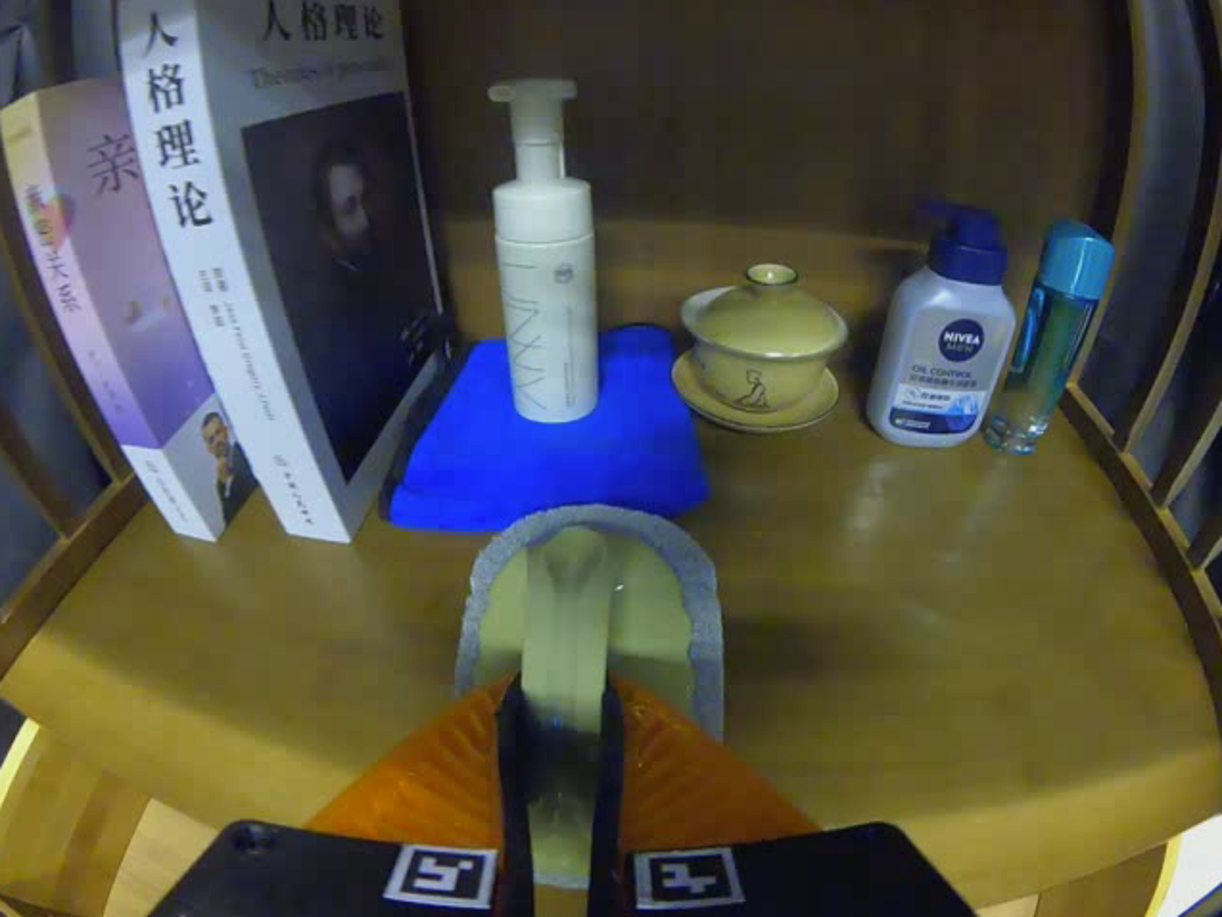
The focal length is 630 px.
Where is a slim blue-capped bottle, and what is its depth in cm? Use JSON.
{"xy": [1077, 252], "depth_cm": 20.3}
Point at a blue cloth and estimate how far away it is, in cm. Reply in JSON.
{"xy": [497, 469], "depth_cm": 26.0}
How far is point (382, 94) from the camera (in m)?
0.239
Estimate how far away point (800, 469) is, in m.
0.284
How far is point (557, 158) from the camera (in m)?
0.232
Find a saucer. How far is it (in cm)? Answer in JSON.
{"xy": [797, 415], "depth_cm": 29.4}
